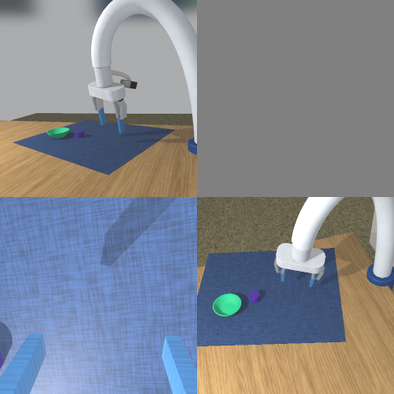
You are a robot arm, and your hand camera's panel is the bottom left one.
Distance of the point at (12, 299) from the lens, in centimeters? ~19.1 centimeters
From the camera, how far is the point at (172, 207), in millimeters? ~146 millimeters
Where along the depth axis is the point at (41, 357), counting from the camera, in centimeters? ~13.0 centimeters
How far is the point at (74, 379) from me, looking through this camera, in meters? ~0.194 meters
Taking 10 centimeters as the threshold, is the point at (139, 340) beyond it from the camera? yes
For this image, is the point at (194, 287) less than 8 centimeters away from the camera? no
